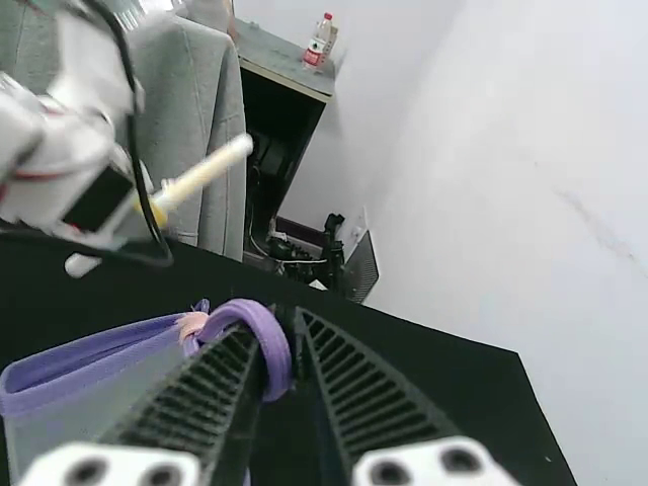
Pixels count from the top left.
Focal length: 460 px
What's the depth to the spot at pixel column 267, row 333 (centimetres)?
12.2 centimetres
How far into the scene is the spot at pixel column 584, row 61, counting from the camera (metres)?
0.859 metres
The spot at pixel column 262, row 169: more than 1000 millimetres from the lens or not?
yes
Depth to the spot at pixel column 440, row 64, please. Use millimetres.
1559 millimetres
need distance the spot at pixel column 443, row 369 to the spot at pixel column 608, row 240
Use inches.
12.2 inches
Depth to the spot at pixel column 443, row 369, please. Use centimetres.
62.9 centimetres
